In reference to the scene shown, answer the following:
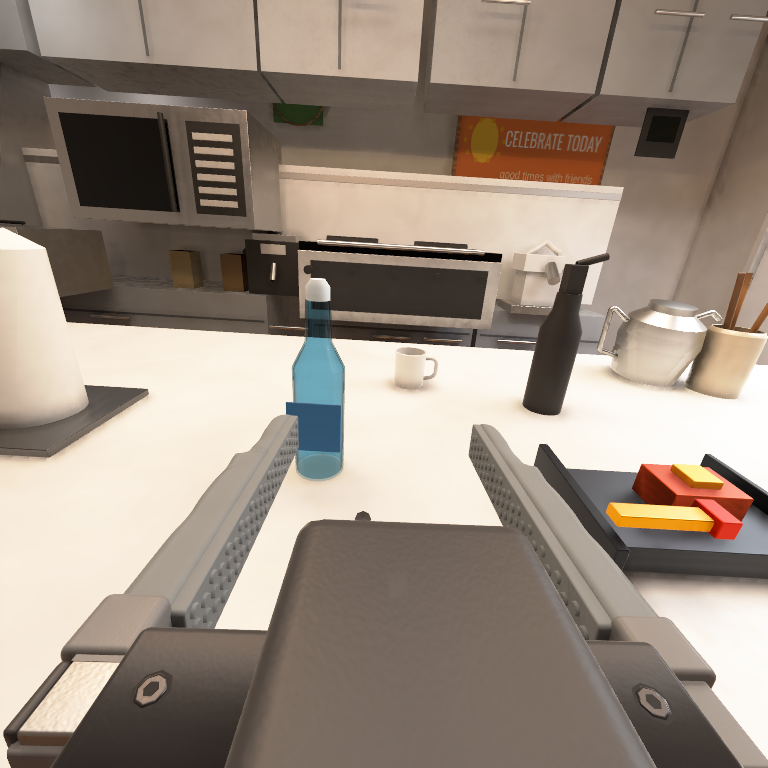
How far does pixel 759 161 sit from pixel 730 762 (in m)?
4.17

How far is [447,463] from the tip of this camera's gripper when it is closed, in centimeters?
49.3

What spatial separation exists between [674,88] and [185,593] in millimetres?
3045

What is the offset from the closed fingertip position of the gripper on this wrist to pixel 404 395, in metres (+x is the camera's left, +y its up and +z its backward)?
(-0.052, -0.005, -0.734)

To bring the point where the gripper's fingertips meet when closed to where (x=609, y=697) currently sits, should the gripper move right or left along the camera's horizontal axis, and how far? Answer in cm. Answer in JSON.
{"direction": "right", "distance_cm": 1.8}

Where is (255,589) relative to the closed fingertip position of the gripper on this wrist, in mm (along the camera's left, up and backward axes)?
(142, -201, -220)

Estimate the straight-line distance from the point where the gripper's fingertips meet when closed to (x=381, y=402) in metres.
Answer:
0.69

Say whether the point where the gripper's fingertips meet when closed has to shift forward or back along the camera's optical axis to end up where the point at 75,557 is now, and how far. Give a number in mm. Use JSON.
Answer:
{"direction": "forward", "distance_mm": 244}

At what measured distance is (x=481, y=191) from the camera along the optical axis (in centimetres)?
231.4

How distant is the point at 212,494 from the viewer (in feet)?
0.34

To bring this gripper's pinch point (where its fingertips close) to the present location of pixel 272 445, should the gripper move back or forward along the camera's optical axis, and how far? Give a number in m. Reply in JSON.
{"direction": "back", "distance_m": 0.033}

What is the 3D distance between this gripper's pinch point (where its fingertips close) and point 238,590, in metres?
0.34

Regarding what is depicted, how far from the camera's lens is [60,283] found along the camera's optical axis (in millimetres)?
1887

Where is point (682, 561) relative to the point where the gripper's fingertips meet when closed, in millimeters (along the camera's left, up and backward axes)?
(-364, -192, -263)

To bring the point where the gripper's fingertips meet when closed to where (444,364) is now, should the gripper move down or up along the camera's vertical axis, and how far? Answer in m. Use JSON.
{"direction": "up", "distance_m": 0.088}

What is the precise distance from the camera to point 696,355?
103.6 centimetres

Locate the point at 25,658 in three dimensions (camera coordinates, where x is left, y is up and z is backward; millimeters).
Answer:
(319, -244, -313)

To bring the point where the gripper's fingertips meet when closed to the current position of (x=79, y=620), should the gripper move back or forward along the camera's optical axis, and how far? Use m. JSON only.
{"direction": "forward", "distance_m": 0.179}

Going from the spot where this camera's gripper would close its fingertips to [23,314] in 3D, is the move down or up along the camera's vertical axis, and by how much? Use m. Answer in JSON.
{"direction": "up", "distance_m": 0.140}

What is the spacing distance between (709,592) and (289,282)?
2370 millimetres
